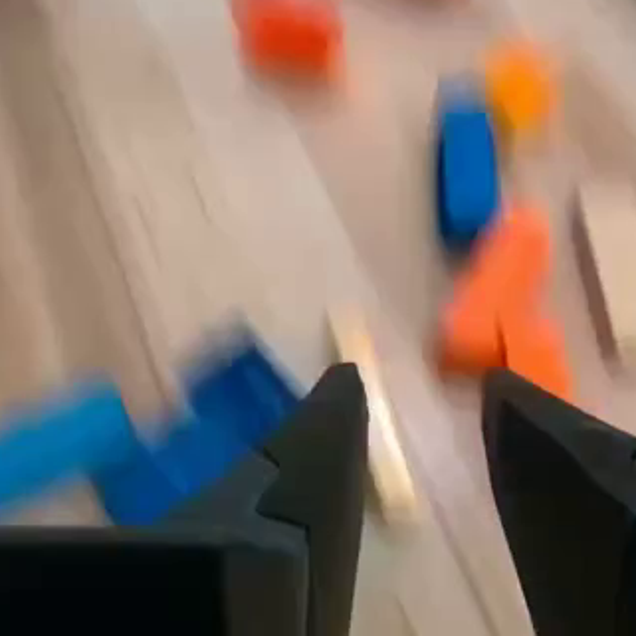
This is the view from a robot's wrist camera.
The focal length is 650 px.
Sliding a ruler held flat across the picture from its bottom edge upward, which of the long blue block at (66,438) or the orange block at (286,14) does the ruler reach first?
The long blue block.
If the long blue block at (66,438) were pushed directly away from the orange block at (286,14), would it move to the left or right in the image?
Left.
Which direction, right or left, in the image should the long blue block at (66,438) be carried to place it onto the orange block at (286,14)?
Right.
